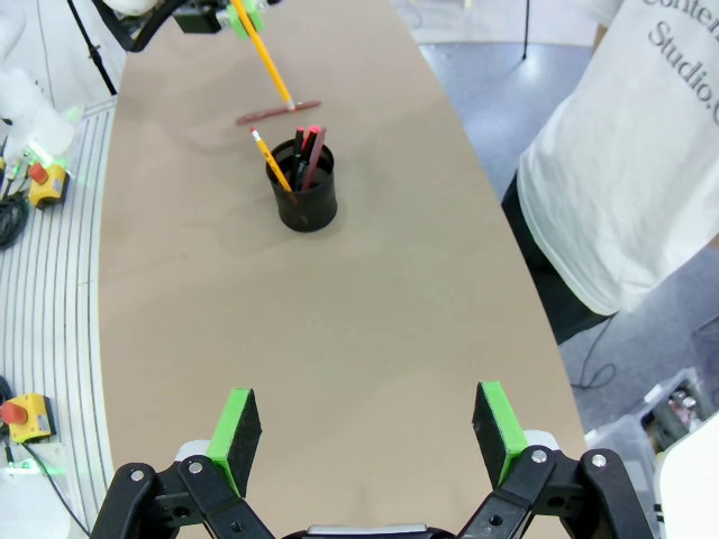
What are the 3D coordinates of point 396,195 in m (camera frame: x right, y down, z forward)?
(0.051, -0.117, 0.572)

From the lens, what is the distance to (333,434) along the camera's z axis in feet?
1.482

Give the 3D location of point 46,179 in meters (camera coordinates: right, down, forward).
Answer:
(-0.678, -0.215, 0.679)

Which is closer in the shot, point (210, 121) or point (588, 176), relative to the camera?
point (588, 176)

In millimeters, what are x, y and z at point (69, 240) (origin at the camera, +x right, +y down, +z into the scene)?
(-600, -77, 691)

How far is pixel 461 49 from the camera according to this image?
208.5cm

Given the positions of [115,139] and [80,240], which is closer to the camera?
[115,139]

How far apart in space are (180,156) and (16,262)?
0.500 m

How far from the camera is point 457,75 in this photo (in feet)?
6.534

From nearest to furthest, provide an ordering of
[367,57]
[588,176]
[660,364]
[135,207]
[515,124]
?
[588,176], [135,207], [367,57], [660,364], [515,124]

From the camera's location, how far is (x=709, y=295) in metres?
1.538

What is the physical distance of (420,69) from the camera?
678mm

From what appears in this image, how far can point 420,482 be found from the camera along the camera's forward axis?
1.414ft

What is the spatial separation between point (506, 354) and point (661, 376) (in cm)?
146.5

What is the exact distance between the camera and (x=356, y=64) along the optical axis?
679 millimetres

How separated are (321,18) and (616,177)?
25.79 inches

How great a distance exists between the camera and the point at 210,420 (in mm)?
453

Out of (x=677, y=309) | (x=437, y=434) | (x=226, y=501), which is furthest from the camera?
(x=677, y=309)

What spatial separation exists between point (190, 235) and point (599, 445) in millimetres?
1368

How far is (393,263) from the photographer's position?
1.748ft

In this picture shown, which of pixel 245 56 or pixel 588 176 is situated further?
pixel 245 56

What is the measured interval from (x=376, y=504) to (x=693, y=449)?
490 millimetres

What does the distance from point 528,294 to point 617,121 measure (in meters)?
0.266
